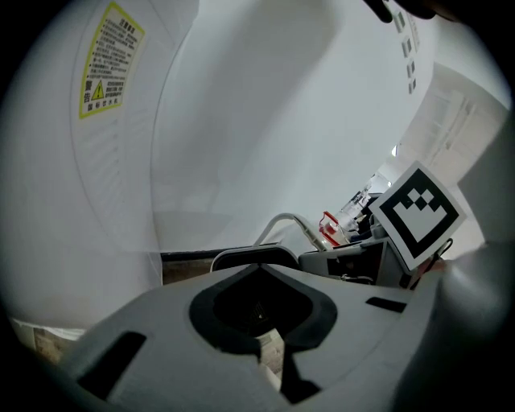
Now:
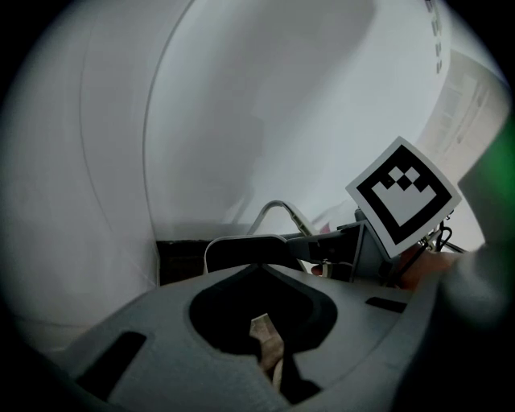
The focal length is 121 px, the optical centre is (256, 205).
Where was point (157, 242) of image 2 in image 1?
[161, 254]
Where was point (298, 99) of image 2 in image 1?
[223, 187]
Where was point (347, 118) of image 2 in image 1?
[268, 181]
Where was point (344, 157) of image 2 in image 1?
[277, 199]
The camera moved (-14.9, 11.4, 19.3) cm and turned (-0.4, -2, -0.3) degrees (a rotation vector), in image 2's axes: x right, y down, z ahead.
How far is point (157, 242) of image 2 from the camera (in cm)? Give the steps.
Match in image 1: (161, 254)
Lens distortion: too large to triangulate
Depth ≈ 26.8 cm
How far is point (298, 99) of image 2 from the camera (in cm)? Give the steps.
Match in image 1: (223, 187)
Lens distortion: too large to triangulate
Depth ≈ 15.2 cm
